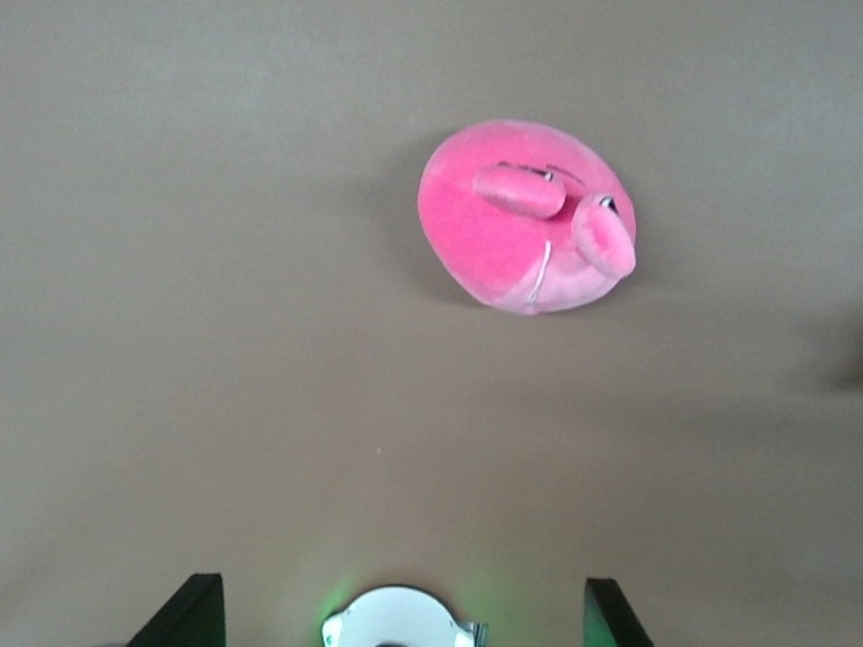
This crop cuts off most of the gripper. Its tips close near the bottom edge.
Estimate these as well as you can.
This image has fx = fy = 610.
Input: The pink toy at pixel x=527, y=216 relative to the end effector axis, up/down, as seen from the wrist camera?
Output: 15.9 centimetres up
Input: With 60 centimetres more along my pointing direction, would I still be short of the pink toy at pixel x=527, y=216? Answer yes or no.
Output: no
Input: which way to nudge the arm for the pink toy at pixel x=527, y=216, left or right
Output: right
